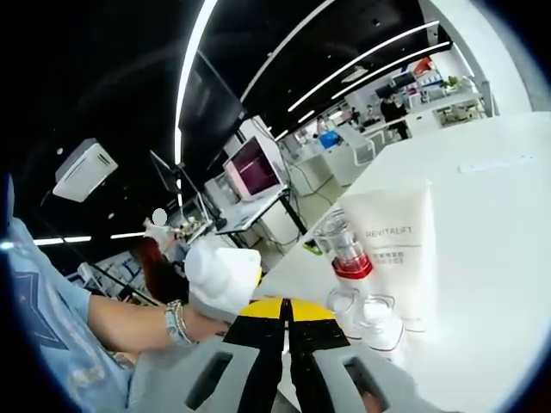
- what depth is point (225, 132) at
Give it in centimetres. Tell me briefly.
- It's roughly 61.6 cm from the lens.
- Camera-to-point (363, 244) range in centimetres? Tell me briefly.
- The camera is 11.7 cm from point (363, 244).
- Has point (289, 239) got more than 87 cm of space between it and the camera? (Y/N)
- Y
